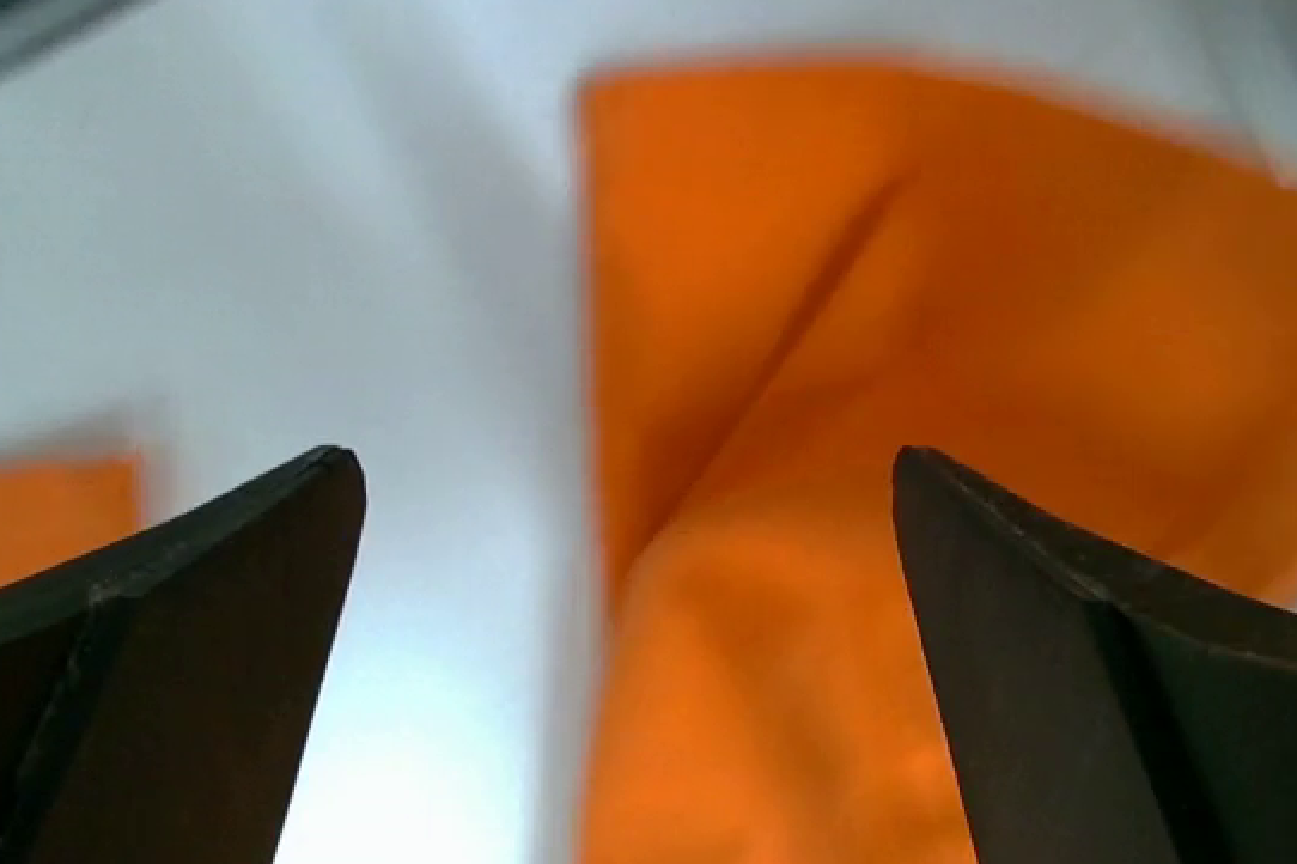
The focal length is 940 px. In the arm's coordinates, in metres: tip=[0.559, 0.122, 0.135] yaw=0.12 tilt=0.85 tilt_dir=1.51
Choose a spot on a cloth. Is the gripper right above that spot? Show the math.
Cloth: pixel (857, 259)
Spot straight below the gripper: (557, 400)
Gap right in the picture ≈ 0.085 m
Gap up in the picture ≈ 0.039 m
Picture right, in the arm's axes = (cos(yaw), sin(yaw)) = (cos(0.12), sin(0.12)) = (0.993, 0.120)
Picture up, in the arm's axes = (-sin(yaw), cos(yaw)) = (-0.120, 0.993)
Move = gap right * picture right + gap up * picture up = 0.085 * (0.993, 0.120) + 0.039 * (-0.120, 0.993) = (0.080, 0.049) m
Goal = tip + move = (0.559, 0.122) + (0.080, 0.049) = (0.639, 0.171) m
Length of the move = sqrt(0.080^2 + 0.049^2) = 0.094 m
Lined up (within 0.02 m)? 0.094 >= 0.02, so no
